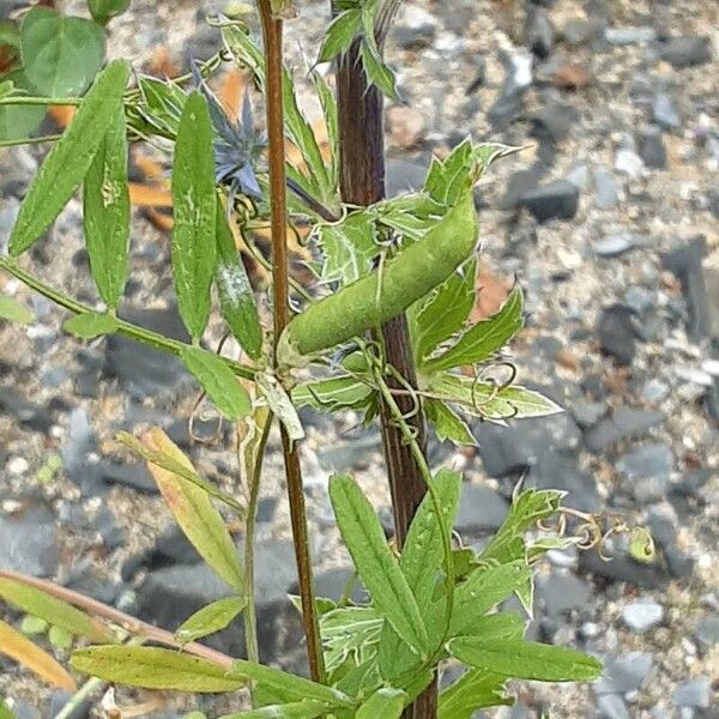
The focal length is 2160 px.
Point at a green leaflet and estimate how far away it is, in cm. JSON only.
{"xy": [193, 215], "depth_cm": 31.8}
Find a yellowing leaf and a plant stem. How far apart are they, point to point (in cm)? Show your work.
Yellowing leaf: pixel (155, 669), depth ≈ 37.4 cm
Plant stem: pixel (394, 332), depth ≈ 35.1 cm
Gap in the image plane ≈ 7.1 cm
Depth gap = 37.4 - 35.1 = 2.3 cm
Total distance = √(gap in the image plane² + depth gap²) = √(7.1² + 2.3²) = 7.5 cm
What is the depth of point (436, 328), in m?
0.370
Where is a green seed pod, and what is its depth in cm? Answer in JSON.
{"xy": [382, 289], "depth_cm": 28.9}
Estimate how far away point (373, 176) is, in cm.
33.5
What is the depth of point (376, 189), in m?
0.336
